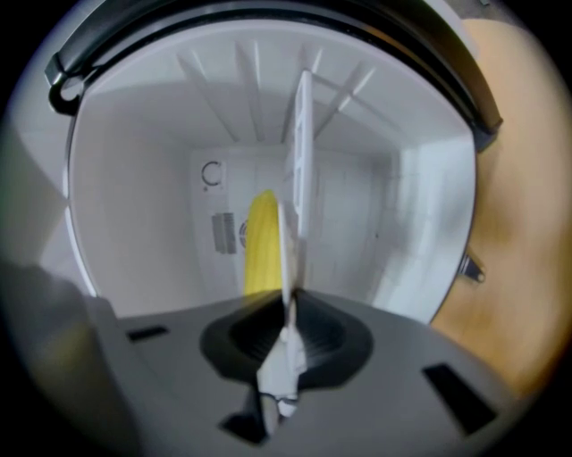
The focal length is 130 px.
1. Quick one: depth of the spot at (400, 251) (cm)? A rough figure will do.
20
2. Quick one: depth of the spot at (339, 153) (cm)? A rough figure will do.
24
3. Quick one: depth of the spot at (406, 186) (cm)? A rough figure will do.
18
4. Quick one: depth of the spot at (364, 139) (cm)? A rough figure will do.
17
